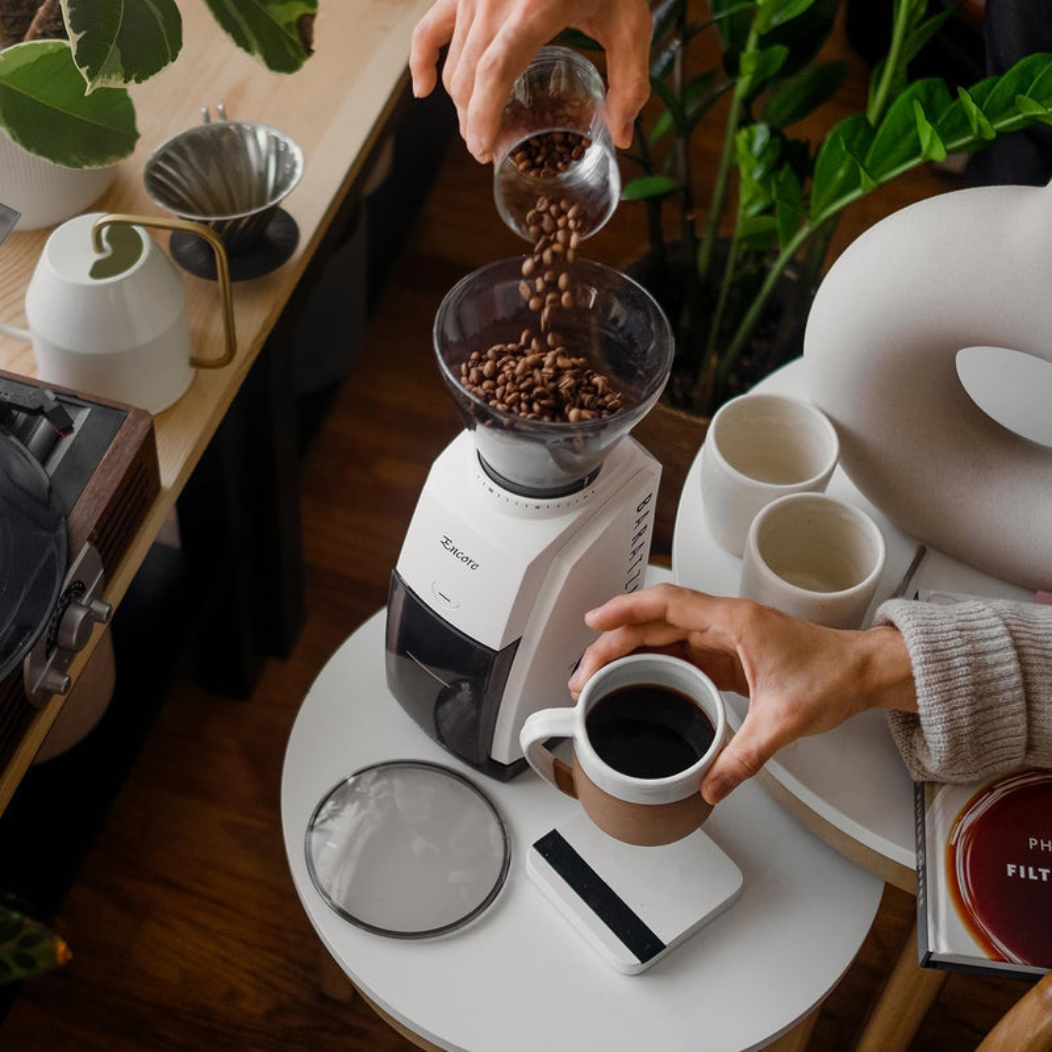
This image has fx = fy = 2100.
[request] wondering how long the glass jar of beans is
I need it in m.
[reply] 0.12m.
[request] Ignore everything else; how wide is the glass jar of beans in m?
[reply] 0.07m.
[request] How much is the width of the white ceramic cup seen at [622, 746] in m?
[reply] 0.10m.
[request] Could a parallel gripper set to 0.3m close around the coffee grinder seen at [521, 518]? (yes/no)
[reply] Yes.
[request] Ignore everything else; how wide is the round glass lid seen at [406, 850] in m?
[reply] 0.12m.
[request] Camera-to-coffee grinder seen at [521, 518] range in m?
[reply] 1.19m.
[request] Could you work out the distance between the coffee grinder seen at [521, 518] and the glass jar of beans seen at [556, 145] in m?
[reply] 0.25m.
